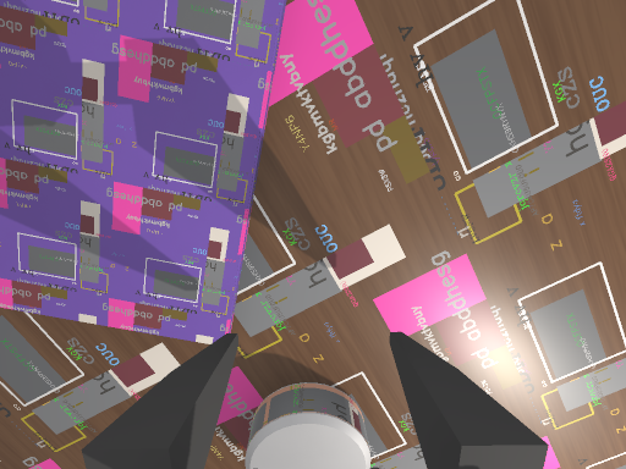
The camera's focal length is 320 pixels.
Q: The can at (308, 430): does the gripper go up or down in its camera picture to point straight at it?
A: down
Q: The point at (232, 55): does the gripper go up or down in its camera picture to point straight at it?
A: up
Q: The book at (131, 158): does the gripper go up or down in its camera picture to point straight at it?
A: up
Q: The point at (352, 27): does the gripper go up or down in its camera picture to point straight at it?
A: up
Q: The point at (565, 401): does the gripper go up or down in its camera picture to point straight at it?
A: down
Q: Estimate how far the book at (131, 158) sits to the left or right of the gripper tips. (Unit: cm) Count left as positive.
A: 10.1
